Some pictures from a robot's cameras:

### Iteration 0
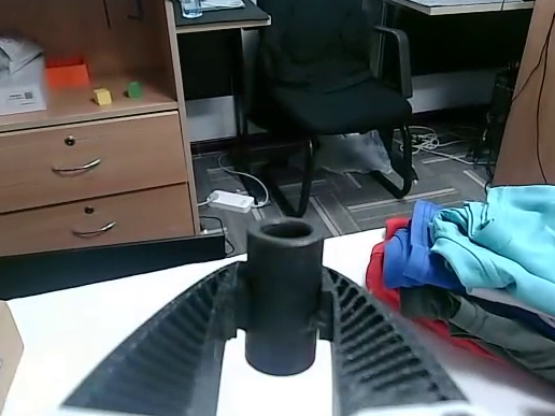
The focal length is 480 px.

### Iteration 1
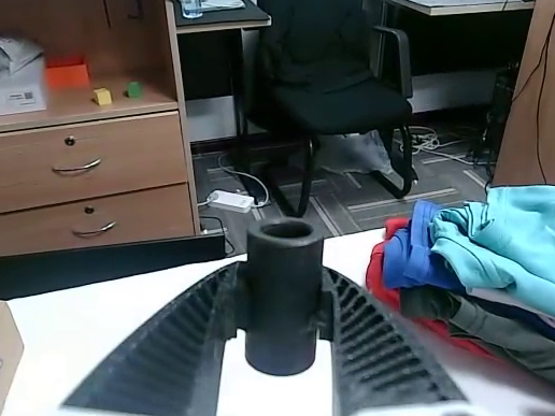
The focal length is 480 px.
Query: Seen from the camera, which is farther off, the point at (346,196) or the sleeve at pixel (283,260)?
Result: The point at (346,196).
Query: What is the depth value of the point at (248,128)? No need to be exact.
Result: 2.1 metres.
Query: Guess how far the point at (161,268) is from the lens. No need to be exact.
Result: 1.2 metres.
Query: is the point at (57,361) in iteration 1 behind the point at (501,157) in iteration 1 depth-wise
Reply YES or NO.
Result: NO.
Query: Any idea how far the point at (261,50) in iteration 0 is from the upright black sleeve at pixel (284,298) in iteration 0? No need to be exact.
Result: 1.8 metres.
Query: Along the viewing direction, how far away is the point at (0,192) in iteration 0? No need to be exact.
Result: 1.2 metres.
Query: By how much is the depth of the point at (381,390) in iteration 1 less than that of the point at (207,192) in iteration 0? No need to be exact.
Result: 1.9 metres.
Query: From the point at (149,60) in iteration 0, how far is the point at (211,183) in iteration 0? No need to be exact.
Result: 0.7 metres.
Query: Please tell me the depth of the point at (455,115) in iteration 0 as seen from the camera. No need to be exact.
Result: 2.6 metres.
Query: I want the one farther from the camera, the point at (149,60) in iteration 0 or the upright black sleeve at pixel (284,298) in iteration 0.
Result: The point at (149,60) in iteration 0.
